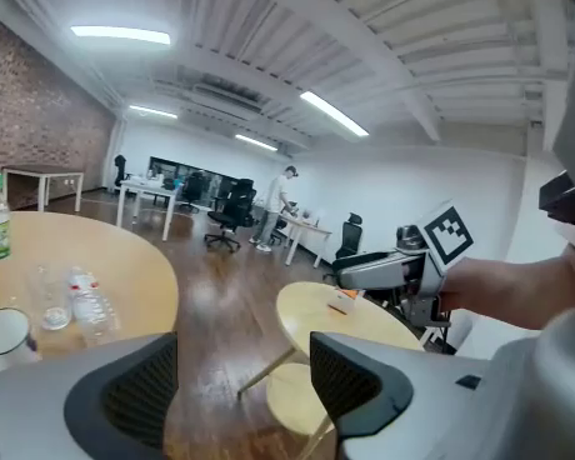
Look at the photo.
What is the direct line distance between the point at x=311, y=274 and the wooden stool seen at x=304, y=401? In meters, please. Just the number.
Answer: 2.67
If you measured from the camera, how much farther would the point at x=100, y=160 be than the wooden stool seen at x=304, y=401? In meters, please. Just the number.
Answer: 2.91
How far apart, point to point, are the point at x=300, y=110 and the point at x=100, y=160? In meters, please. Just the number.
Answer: 5.46
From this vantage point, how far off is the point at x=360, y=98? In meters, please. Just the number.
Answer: 2.68
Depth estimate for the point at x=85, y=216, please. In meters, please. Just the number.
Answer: 2.00
